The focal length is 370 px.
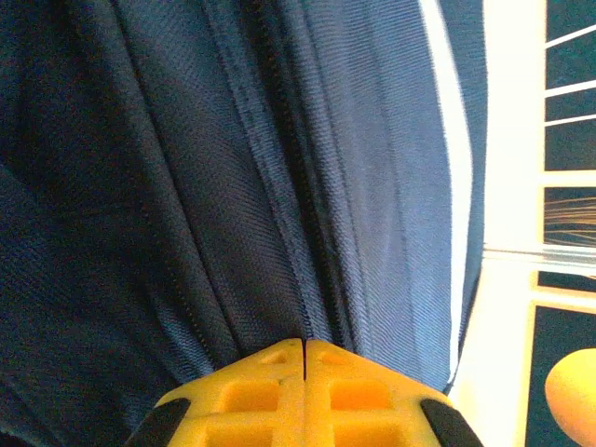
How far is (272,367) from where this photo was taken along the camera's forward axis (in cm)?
7.6

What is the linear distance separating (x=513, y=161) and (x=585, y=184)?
11.9cm

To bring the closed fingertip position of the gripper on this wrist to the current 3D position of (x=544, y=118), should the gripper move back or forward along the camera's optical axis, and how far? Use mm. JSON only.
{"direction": "forward", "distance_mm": 396}

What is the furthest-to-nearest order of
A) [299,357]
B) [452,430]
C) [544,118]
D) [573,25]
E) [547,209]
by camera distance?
[547,209]
[544,118]
[573,25]
[299,357]
[452,430]

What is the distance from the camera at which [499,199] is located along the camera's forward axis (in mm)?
670

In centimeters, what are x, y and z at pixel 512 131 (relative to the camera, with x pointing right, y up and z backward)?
(31.0, 13.5, -52.3)

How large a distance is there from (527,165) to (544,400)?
43.7cm

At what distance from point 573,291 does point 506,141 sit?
404mm

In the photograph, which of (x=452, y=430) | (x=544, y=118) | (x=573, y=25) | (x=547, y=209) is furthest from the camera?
(x=547, y=209)

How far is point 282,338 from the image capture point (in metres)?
0.094

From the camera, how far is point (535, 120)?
1.625 feet

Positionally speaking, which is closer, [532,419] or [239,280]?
[239,280]

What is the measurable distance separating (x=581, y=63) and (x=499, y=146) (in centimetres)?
15.7

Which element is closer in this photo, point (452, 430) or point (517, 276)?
point (452, 430)

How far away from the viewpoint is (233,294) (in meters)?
0.090

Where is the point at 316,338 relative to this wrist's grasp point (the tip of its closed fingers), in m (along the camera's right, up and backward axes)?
(0.004, 0.004, -0.003)

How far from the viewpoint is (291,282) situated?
9.2cm

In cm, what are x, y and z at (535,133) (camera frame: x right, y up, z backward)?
(33.8, 13.0, -51.4)

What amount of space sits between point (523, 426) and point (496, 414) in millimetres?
44

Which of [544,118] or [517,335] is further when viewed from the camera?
[517,335]

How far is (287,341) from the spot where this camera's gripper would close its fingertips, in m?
0.009

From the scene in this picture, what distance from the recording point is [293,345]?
85 millimetres

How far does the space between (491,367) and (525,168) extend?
1.328ft

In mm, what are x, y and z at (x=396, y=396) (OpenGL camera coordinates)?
(18, -30, -65)

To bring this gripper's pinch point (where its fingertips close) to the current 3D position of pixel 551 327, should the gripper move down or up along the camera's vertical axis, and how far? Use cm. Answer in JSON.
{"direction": "down", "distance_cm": 16.6}

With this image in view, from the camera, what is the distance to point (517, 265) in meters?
0.801

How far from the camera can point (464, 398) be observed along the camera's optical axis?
2.373 ft
